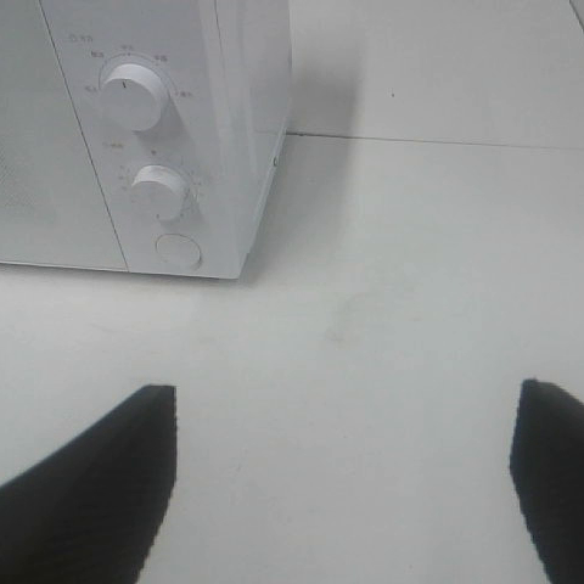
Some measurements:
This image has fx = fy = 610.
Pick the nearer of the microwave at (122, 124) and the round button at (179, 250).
microwave
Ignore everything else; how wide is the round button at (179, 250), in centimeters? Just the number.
3.5
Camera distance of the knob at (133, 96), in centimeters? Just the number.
36.0
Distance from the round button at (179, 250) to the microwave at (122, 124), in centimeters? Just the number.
11.9
